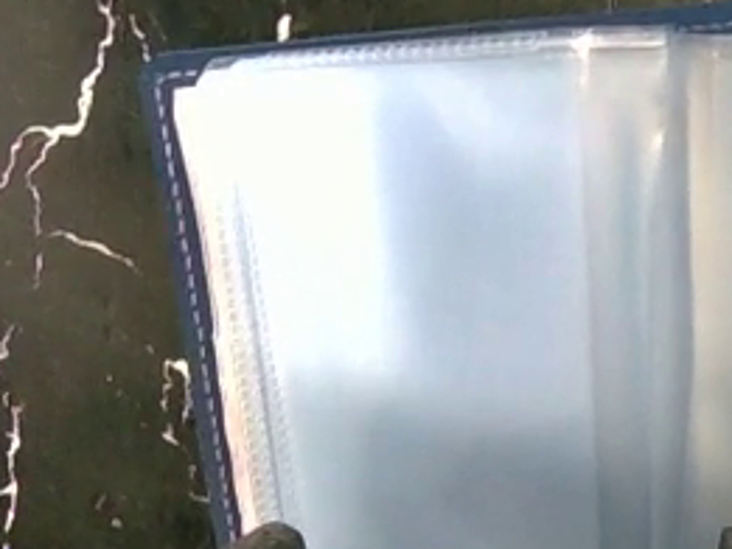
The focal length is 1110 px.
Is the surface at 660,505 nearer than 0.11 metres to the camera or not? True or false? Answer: False.
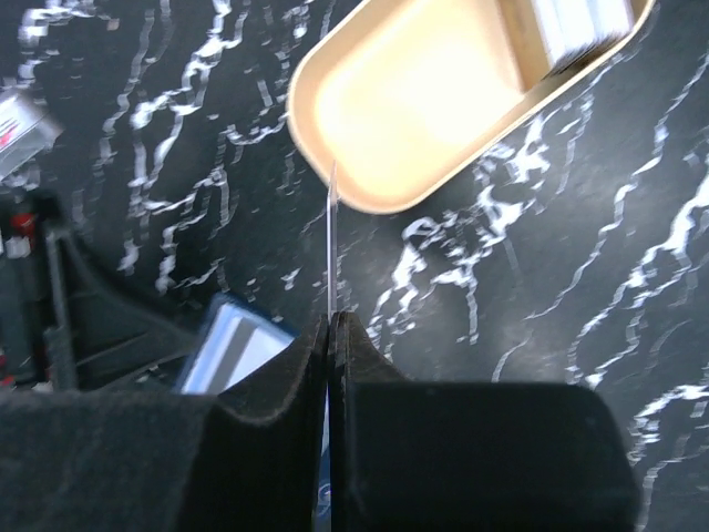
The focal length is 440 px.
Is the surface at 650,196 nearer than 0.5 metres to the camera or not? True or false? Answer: True.
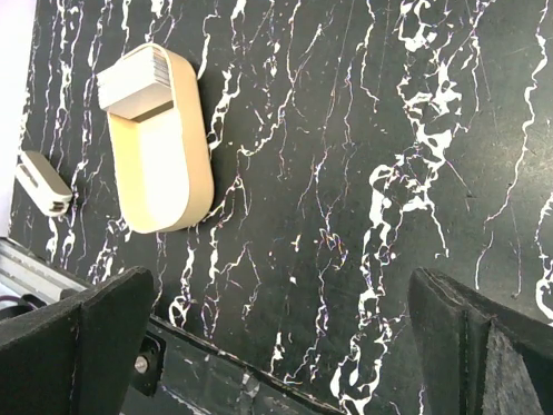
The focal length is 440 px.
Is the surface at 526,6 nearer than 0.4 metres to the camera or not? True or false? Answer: True.
